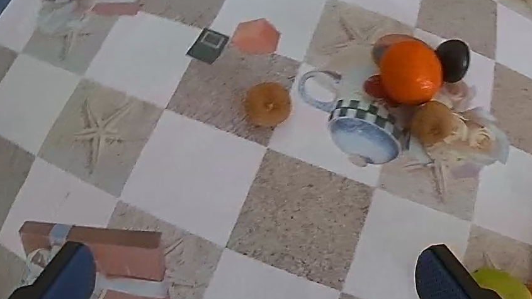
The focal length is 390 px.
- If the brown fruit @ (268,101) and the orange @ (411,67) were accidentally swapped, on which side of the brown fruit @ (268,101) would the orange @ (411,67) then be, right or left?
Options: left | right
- left
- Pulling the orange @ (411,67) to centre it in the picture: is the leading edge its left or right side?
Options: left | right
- left
